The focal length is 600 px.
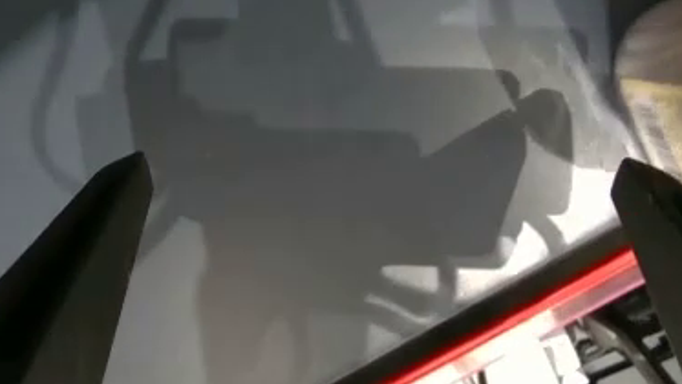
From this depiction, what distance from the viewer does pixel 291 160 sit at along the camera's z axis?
17.2 centimetres

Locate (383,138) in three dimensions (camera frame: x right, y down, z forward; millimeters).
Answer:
(12, -15, 169)

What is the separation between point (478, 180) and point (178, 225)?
89 mm

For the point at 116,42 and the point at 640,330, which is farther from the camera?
the point at 640,330

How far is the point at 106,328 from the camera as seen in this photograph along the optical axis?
10.3 centimetres

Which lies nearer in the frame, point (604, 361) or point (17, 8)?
point (17, 8)

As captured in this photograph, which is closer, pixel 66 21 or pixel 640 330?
pixel 66 21

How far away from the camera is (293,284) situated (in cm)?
18.5

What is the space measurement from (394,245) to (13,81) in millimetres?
120

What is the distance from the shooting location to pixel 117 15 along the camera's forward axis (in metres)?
0.165

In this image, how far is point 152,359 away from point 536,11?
0.156m

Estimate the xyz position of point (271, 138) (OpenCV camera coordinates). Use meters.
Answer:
(-0.020, -0.015, 0.171)

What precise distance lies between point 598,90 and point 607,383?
0.891 m

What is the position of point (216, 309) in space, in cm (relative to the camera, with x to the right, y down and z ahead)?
(-3.9, 3.7, 18.8)

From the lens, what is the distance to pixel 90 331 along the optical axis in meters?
0.095

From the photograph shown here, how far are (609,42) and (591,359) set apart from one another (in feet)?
2.859

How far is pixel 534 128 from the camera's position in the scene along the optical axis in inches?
6.62

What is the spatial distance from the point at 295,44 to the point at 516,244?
88 mm

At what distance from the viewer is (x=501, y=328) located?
0.626 feet

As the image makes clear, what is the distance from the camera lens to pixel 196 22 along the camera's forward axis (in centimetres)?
16.4

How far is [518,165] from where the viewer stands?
6.76 inches
